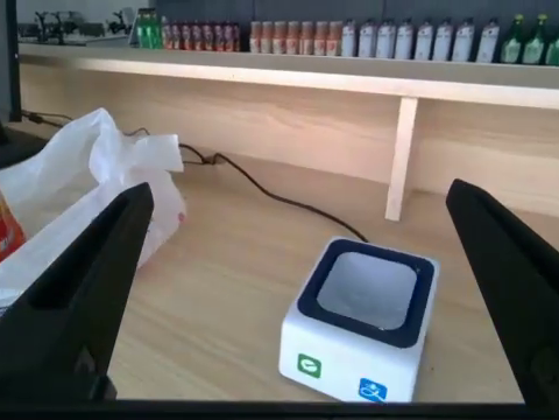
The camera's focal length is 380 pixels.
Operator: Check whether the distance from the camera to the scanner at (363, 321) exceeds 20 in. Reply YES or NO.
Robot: NO.
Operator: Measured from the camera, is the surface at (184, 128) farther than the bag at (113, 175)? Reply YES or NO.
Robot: YES.
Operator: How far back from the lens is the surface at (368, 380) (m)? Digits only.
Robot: 0.253
